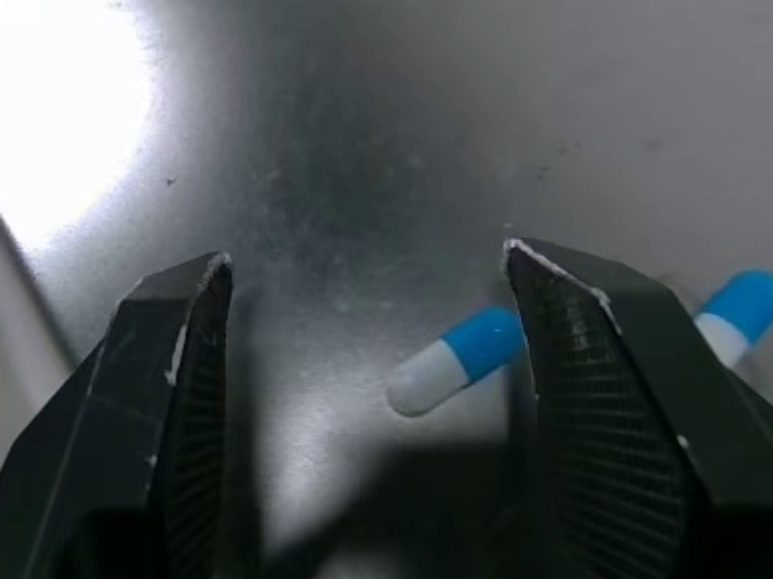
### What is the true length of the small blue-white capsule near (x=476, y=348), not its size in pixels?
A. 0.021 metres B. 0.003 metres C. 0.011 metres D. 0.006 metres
A

